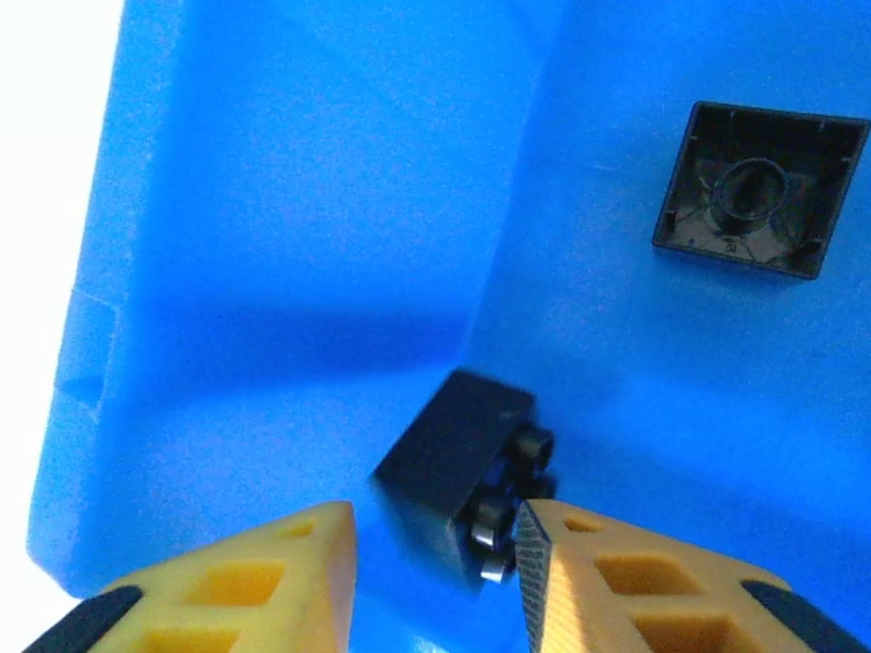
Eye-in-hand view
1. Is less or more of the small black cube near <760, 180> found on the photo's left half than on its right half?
Less.
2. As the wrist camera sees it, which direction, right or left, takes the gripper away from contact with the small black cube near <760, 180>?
Left.
